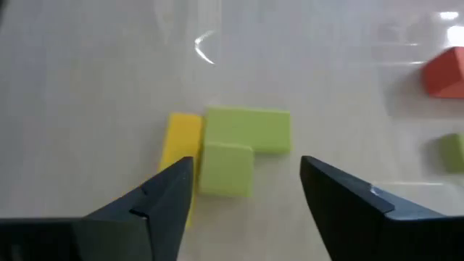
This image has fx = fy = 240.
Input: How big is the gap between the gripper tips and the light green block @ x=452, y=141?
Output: 164 millimeters.
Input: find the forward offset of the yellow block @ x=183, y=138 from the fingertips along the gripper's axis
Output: 38 millimeters.
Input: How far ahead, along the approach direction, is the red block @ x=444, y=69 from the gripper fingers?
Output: 84 millimeters.
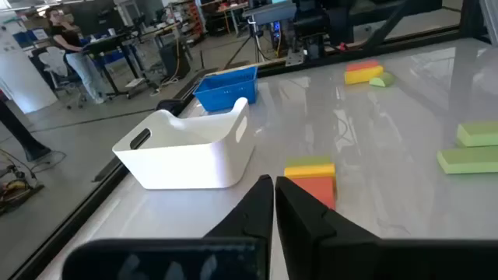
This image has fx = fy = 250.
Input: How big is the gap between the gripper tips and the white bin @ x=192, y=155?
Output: 252 millimeters.
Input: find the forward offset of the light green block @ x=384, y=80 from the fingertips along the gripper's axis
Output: 364 millimeters.
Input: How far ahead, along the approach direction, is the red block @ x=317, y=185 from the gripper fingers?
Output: 139 millimeters.
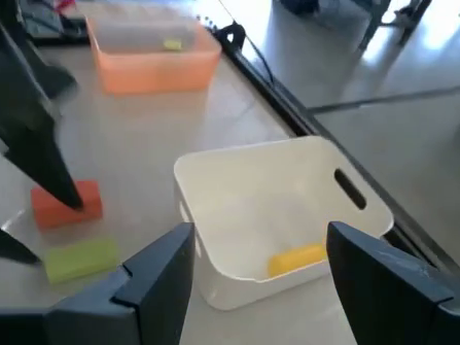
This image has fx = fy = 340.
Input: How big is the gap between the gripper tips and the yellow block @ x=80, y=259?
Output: 245 millimeters.
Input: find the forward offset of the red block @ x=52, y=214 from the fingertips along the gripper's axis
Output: 193 millimeters.
